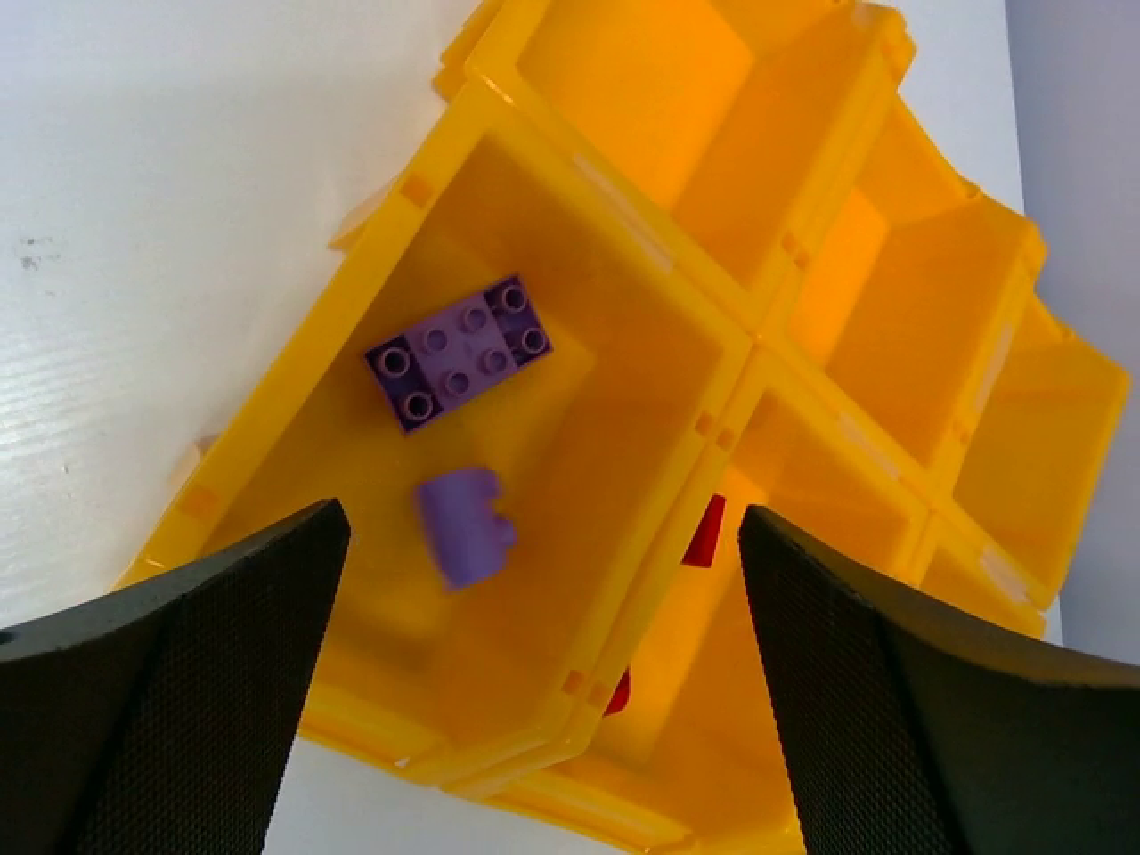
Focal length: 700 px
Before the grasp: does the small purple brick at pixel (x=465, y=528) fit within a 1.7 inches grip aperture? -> yep
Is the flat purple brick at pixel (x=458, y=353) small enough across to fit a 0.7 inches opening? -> nope
